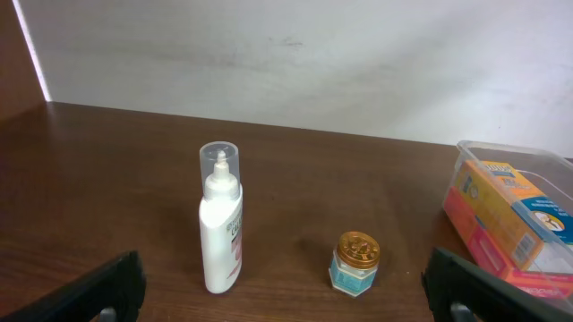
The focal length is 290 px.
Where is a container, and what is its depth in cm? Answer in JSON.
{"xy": [353, 268], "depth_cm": 26.3}
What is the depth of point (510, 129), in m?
0.607
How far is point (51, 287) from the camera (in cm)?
26.0
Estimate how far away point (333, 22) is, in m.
0.531
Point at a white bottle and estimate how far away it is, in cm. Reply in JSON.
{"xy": [221, 201], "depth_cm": 22.6}
